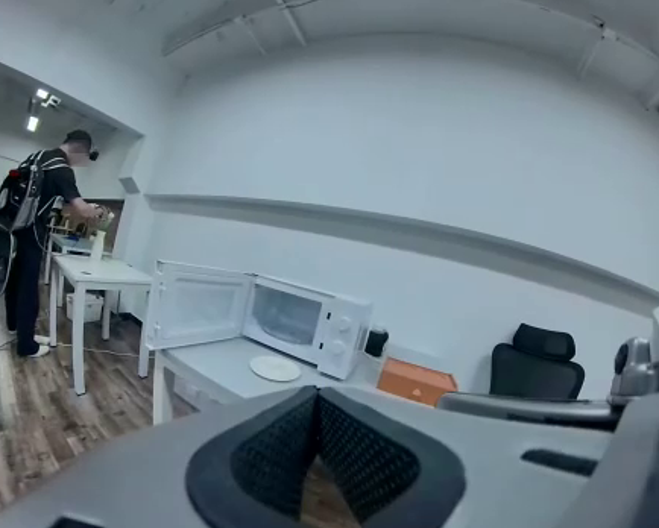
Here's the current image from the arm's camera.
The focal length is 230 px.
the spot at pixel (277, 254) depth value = 64 inches
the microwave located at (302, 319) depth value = 41 inches
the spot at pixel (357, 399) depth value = 4 inches
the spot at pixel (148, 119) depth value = 74 inches
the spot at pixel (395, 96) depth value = 53 inches
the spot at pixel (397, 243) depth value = 55 inches
